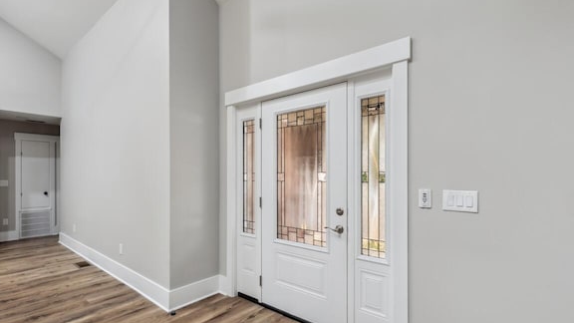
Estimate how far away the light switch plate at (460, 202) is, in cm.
181.2
